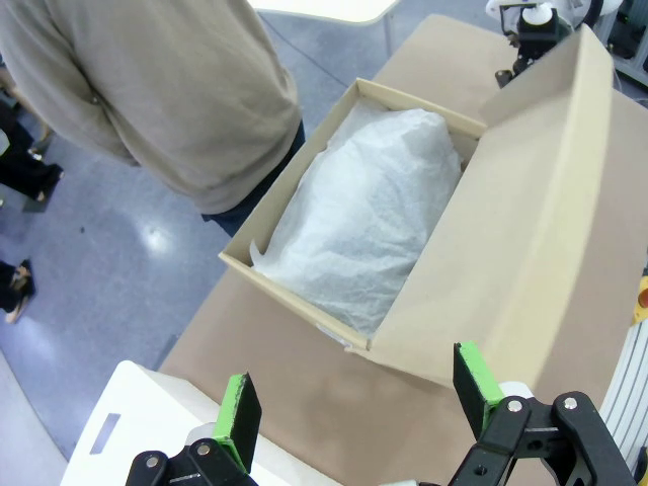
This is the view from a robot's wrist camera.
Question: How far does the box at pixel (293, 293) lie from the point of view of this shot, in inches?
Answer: About 16.3 inches.

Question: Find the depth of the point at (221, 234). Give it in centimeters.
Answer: Approximately 174.1 centimeters.

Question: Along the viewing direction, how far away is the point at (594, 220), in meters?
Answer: Roughly 0.490 meters.

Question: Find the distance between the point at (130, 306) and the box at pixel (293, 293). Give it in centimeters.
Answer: Straight line: 162.2 centimeters.

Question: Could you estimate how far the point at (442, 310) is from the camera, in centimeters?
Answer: I'd estimate 31.1 centimeters.

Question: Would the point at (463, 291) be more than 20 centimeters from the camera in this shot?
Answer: Yep.

